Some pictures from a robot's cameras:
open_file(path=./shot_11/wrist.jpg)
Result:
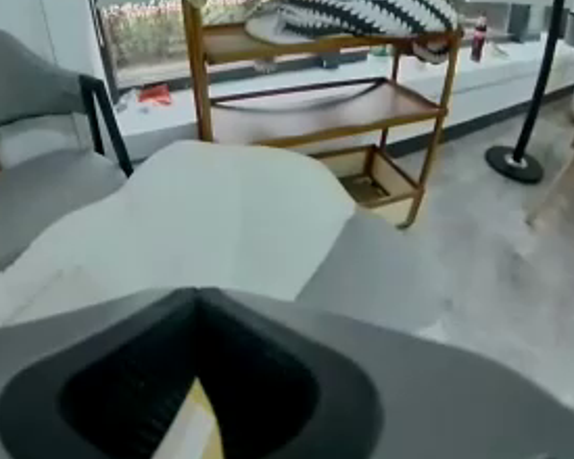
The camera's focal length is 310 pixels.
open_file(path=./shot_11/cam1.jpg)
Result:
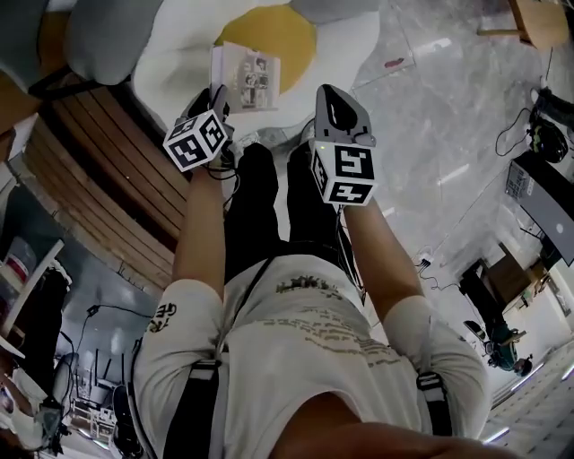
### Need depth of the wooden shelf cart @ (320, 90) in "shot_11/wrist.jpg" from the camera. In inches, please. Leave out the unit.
37.6

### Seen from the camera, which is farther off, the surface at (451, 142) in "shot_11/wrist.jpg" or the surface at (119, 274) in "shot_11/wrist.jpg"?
surface at (451, 142) in "shot_11/wrist.jpg"

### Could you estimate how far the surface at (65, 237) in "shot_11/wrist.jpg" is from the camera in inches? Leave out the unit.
18.0

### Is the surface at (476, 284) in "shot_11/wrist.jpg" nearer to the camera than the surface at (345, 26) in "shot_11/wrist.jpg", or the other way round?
surface at (345, 26) in "shot_11/wrist.jpg"

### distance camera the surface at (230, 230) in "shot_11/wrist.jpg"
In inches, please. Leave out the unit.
24.6

